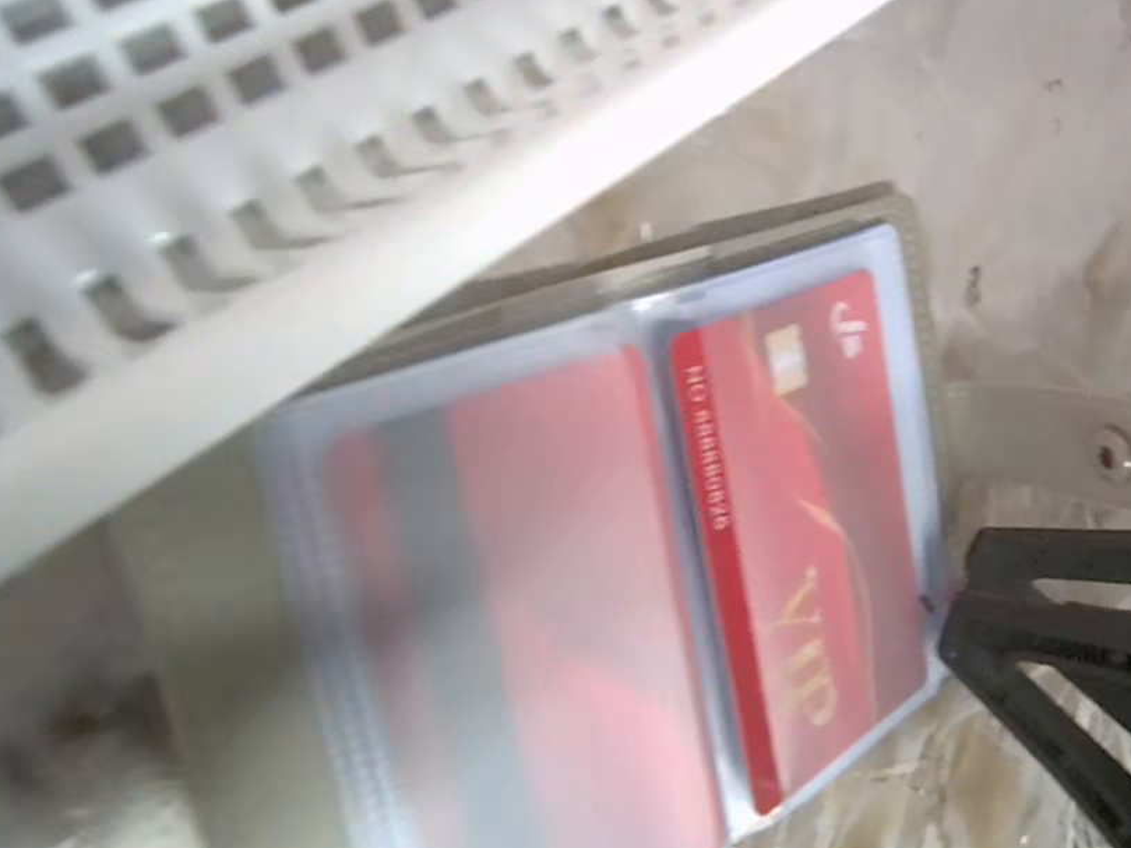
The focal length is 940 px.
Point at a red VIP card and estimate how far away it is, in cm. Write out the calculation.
Pixel: (778, 375)
Edges: (769, 303), (849, 746)
Span in pixels = sqrt((849 - 769)^2 + (746 - 303)^2) = 450 px
Real span ≈ 8.7 cm
Distance from the camera = focal length * real span / span in pixels = 940 * 8.7 / 450 = 18.2 cm
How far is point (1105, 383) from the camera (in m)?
0.267
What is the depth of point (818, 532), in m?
0.191
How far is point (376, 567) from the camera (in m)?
0.141
